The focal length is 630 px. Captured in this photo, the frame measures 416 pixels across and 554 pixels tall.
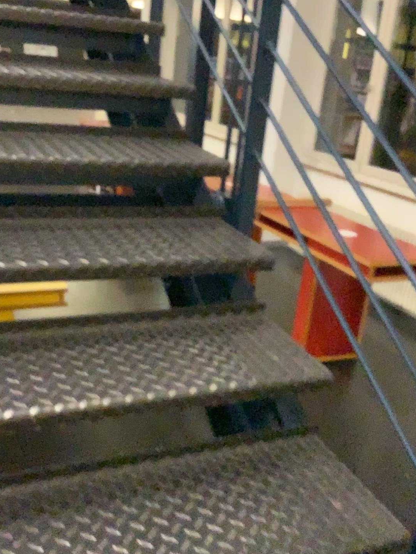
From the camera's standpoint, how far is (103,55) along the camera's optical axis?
2112 millimetres

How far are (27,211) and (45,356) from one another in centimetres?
51

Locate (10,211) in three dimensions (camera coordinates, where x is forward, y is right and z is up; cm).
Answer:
(162, -51, 17)

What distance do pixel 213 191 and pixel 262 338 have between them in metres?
0.58

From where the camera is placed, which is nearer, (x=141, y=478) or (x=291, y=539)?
(x=291, y=539)

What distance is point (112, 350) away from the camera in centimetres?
132

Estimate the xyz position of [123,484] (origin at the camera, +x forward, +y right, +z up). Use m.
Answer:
(1.19, -0.16, -0.40)

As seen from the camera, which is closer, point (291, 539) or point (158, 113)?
point (291, 539)

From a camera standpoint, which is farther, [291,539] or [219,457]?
[219,457]

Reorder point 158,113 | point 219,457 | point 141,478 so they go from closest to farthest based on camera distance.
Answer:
point 141,478
point 219,457
point 158,113

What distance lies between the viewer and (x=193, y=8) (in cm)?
205

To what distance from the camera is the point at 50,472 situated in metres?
1.17

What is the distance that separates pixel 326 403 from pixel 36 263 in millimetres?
2579

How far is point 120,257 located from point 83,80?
2.25 ft

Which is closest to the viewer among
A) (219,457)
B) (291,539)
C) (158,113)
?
(291,539)

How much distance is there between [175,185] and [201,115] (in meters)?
0.30

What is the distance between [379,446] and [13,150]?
240cm

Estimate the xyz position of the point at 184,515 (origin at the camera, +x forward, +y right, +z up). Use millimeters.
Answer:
(1120, -42, -431)

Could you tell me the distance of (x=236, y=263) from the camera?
1.53 metres

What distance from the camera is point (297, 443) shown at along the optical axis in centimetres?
139

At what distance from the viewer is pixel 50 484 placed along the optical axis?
3.75ft

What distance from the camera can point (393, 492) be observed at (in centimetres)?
283

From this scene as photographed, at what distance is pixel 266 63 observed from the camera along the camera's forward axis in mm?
1729
